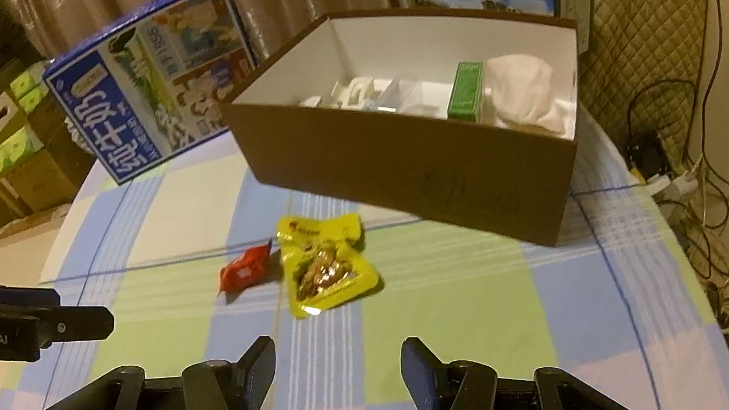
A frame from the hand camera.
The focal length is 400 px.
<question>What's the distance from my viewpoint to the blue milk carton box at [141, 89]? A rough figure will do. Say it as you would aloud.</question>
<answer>Nineteen inches</answer>
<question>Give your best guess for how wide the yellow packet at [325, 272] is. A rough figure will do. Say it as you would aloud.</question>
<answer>Three inches</answer>
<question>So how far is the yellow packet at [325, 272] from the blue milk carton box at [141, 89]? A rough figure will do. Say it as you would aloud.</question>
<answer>Fifteen inches</answer>
